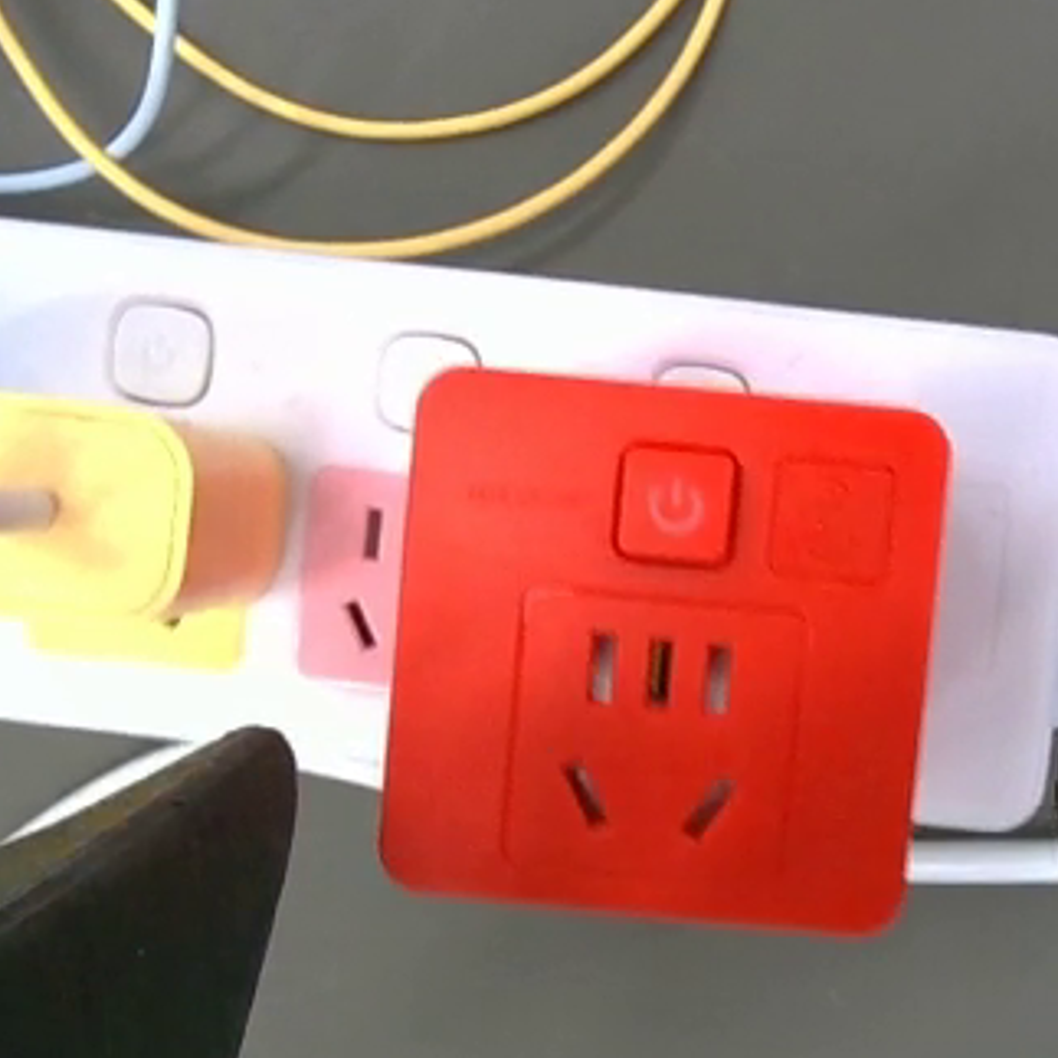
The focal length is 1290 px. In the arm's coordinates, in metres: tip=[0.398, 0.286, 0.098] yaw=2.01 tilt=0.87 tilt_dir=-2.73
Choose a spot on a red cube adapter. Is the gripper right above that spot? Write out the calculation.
Red cube adapter: at (673, 587)
Going straight down, the gripper lands at: (671, 754)
Error right in the picture ~ 0.000 m
Error up in the picture ~ 0.020 m
Picture right, in the arm's axes = (cos(yaw), sin(yaw)) = (cos(2.01), sin(2.01)) = (-0.425, 0.905)
Picture up, in the arm's axes = (-sin(yaw), cos(yaw)) = (-0.905, -0.425)
Move = error right * picture right + error up * picture up = 0.000 * (-0.425, 0.905) + 0.020 * (-0.905, -0.425) = (-0.018, -0.009) m
Target = tip + move = (0.398, 0.286) + (-0.018, -0.009) = (0.380, 0.277) m
Distance to move = sqrt((-0.018)**2 + (-0.009)**2) = 0.02012 m
Lined up (within 0.02 m)? 0.02012 >= 0.02, so no
